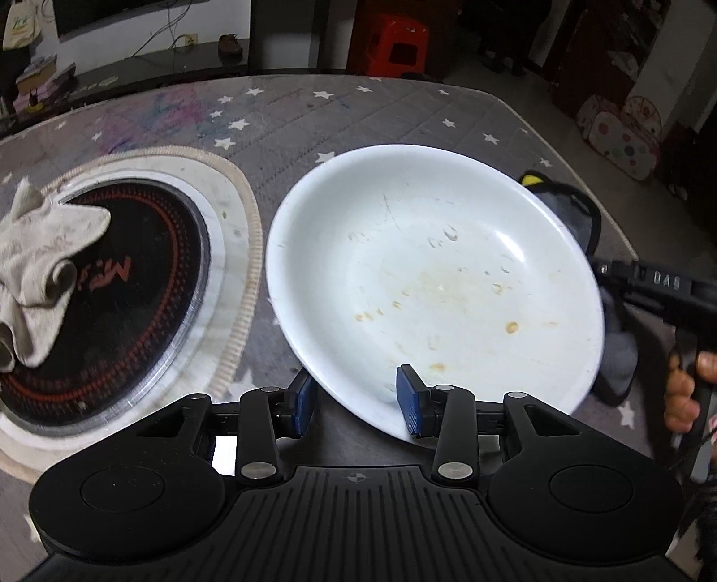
The real-world distance between the spot at (83, 392) and the spot at (478, 200) is approximately 29.8 cm.
The spot at (195, 69) sits 119.1 cm from the camera.
Relative to the camera, the spot at (367, 266) sits at a depth of 19.9 cm.
The distance from the camera to the spot at (225, 205) exceeds that to the spot at (265, 436) by 16.7 cm.
From the lens, the spot at (83, 392) is about 14.7 cm away.
Looking through the camera, the spot at (511, 267) is about 21.5 cm away.
